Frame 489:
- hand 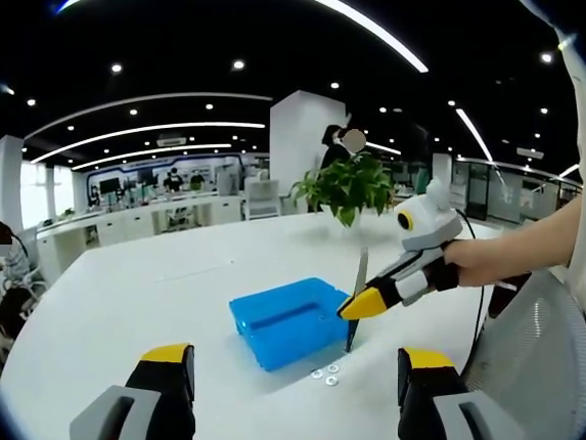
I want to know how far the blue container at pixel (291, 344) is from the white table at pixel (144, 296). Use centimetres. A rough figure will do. About 38 centimeters.
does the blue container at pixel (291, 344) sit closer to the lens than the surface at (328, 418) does No.
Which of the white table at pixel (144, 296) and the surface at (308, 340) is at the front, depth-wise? The surface at (308, 340).
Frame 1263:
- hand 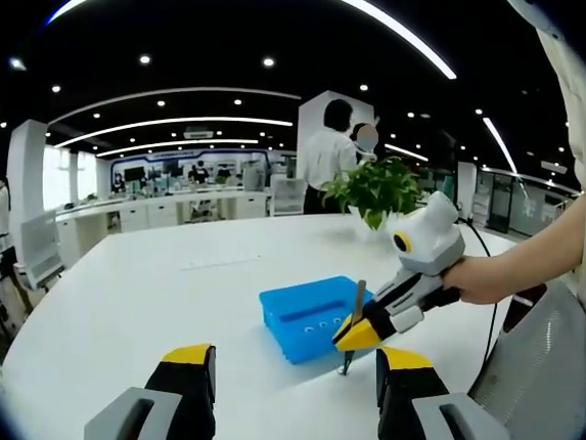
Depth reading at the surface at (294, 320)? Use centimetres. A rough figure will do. About 33 centimeters.
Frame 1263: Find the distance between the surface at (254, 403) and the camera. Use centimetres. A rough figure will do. About 17 centimeters.
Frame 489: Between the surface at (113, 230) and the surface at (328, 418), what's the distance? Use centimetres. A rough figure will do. About 279 centimeters.
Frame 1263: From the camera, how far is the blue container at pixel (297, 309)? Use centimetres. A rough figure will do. About 34 centimeters.
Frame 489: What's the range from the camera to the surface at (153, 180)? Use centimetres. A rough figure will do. About 442 centimeters.
